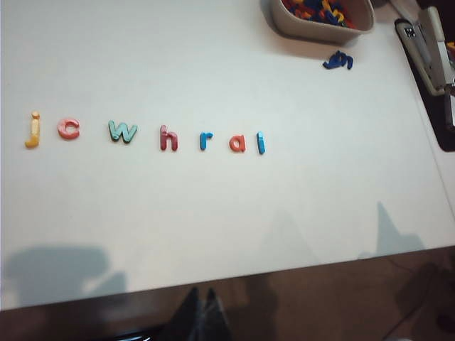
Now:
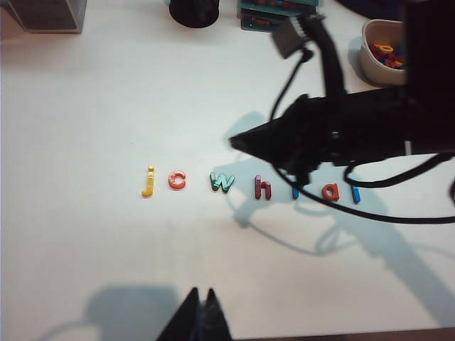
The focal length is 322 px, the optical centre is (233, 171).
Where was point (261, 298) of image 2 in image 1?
[166, 249]
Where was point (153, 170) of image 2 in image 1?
[38, 117]
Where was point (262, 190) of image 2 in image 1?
[168, 141]
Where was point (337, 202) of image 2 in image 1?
[243, 153]
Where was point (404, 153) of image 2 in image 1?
moved
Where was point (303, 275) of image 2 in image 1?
[208, 224]
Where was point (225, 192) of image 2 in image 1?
[127, 143]
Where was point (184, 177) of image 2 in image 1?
[77, 126]
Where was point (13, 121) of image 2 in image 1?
out of view
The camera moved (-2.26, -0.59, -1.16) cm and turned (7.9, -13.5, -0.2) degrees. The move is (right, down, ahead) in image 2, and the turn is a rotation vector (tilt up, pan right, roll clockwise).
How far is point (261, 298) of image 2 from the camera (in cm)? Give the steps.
Same point in image 1: (166, 249)
Lens distortion: small
Corrected for the turn = (166, 249) rotated by (-7.9, 13.5, 0.2) degrees = (241, 296)
Parallax in x = 241 - 261 = -20 px
Pixels from centre = 241 - 233 = 8 px
Depth = (focal length · move right - pixels from centre · move ahead) / parallax = (322 · (-2.26) - 8 · (-1.16)) / (-20) = (-727.72 - (-9.28)) / (-20) = -718.44 / (-20) = 35.9 cm
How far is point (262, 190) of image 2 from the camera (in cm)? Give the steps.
Same point in image 1: (168, 141)
Lens distortion: small
Corrected for the turn = (168, 141) rotated by (-7.9, 13.5, 0.2) degrees = (245, 186)
Parallax in x = 245 - 262 = -17 px
Pixels from centre = 245 - 233 = 12 px
Depth = (focal length · move right - pixels from centre · move ahead) / parallax = (322 · (-2.26) - 12 · (-1.16)) / (-17) = (-727.72 - (-13.92)) / (-17) = -713.8 / (-17) = 42.0 cm
